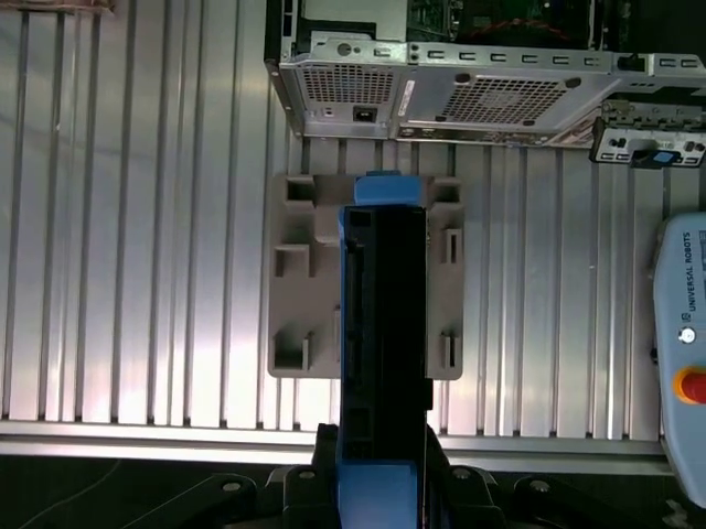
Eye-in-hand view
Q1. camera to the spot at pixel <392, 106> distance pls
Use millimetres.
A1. About 387 millimetres.

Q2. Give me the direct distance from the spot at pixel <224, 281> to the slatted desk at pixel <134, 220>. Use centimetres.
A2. About 12.0 centimetres.

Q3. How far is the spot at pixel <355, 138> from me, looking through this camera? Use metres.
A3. About 0.474 metres.

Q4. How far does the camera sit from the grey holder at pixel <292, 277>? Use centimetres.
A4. About 46.3 centimetres.

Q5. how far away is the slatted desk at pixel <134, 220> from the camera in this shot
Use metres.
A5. About 0.474 metres.

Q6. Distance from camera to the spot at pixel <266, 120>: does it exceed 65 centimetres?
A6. No.

